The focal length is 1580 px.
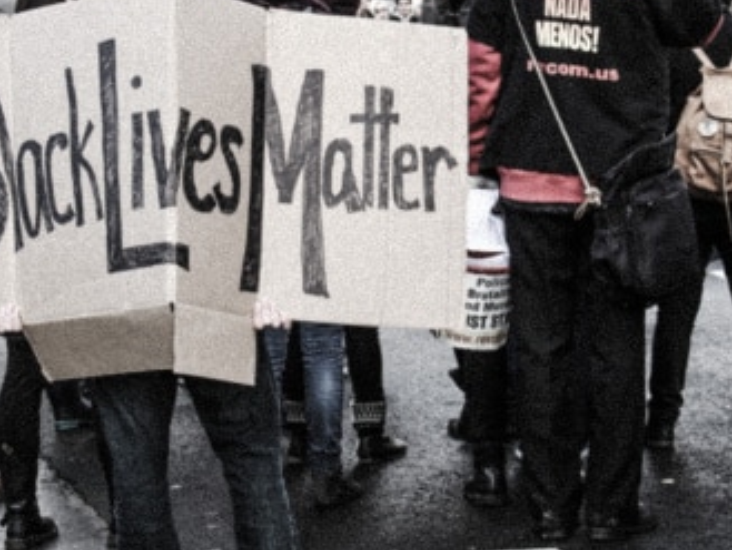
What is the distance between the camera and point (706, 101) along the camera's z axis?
19.6 ft

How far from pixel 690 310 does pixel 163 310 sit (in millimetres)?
3254

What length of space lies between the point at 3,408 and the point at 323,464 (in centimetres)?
117

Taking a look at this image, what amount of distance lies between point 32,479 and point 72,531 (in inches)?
12.4

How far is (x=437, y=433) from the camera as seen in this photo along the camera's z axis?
22.4 feet

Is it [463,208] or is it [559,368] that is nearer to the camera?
[463,208]

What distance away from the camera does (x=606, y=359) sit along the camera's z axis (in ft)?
16.9

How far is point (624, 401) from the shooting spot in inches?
203

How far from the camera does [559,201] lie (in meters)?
5.05

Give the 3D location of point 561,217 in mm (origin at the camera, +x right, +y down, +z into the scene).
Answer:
(625, -185, 5088)

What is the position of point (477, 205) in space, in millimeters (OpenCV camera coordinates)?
(367, -229, 5253)

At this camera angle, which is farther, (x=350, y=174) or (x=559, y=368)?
(x=559, y=368)

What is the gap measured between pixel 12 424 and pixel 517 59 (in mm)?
2086

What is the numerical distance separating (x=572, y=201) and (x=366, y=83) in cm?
122

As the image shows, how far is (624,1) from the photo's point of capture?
4.92m

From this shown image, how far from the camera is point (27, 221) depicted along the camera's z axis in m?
3.92

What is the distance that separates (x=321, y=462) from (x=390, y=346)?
9.57 feet

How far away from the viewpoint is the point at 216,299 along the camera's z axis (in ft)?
12.4

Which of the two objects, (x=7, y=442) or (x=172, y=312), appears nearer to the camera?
(x=172, y=312)

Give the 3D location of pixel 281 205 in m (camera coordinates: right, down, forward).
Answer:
(-0.21, -0.17, 3.94)

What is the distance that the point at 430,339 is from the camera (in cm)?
873
